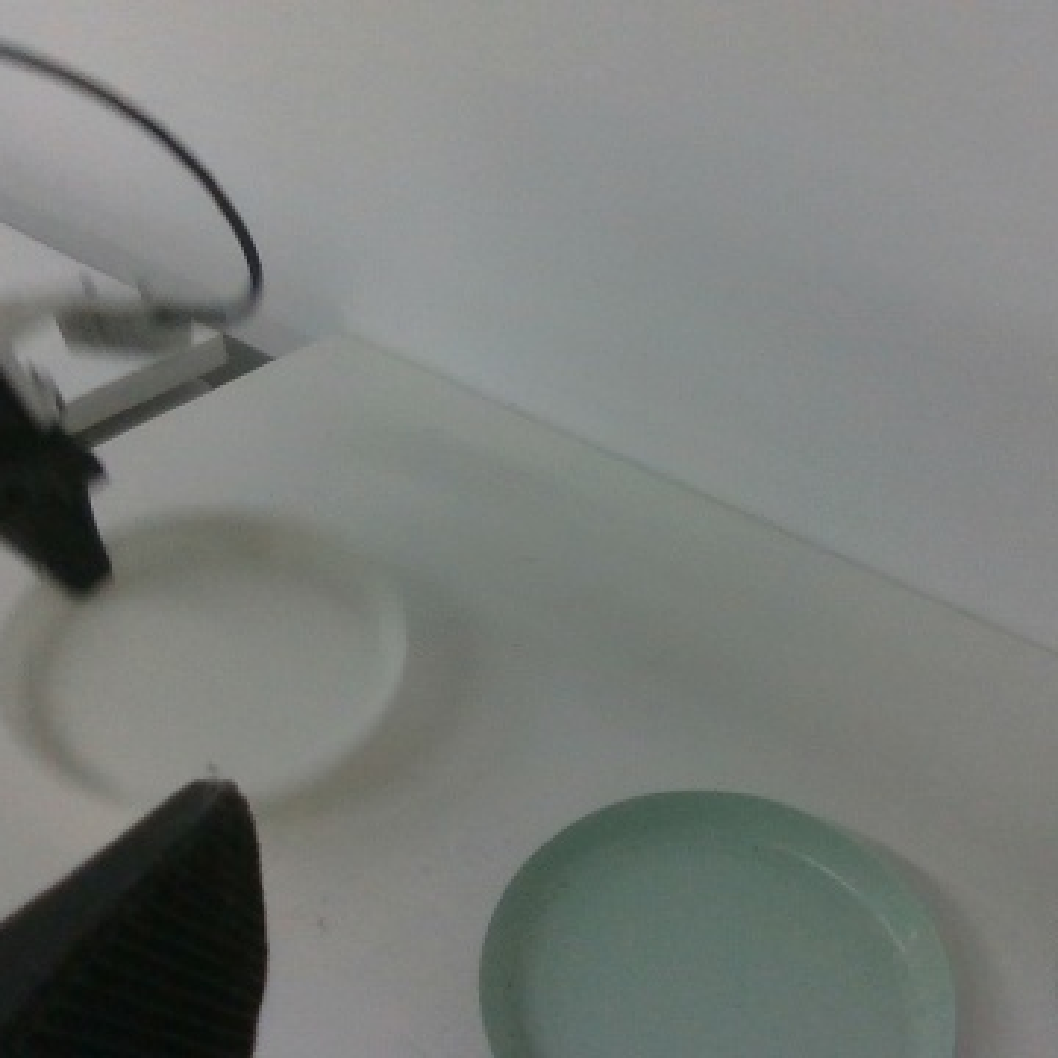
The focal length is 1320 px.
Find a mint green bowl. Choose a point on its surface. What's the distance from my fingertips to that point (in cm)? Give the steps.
Where the fingertips would meet: at (662, 894), depth ≈ 11.9 cm
Mint green bowl: at (706, 927), depth ≈ 56.3 cm
Ahead = object depth - fingertip depth = 56.3 - 11.9 = 44.4 cm
Right of the fingertips ≈ 4.6 cm
Down from the fingertips ≈ 13.4 cm
Straight-line distance = √(ahead² + right² + down²) = √(44.4² + 4.6² + 13.4²) = 46.6 cm
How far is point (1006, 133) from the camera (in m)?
0.602
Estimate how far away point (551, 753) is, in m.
0.648
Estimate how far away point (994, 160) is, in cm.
61.2
